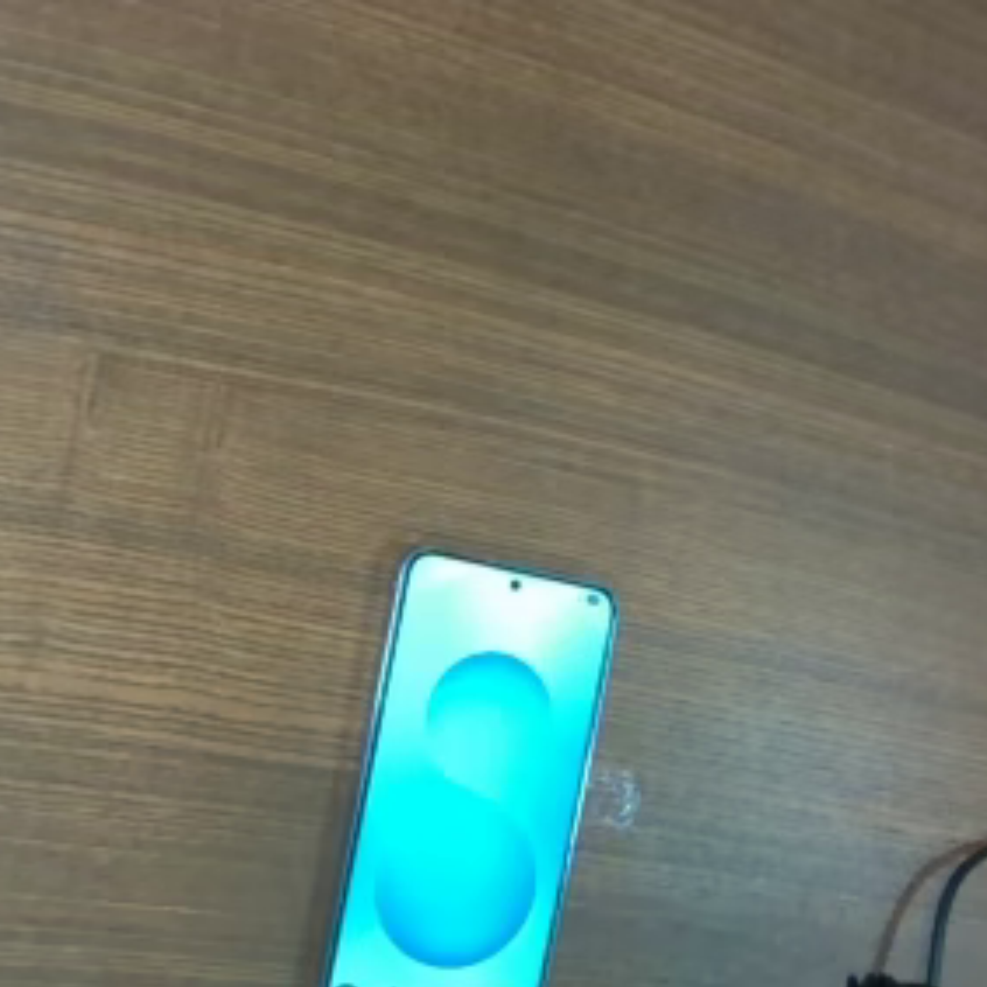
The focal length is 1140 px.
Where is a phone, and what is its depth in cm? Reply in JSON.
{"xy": [498, 631], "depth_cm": 33.9}
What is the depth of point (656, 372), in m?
0.360
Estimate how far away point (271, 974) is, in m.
0.333
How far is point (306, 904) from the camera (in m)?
0.335
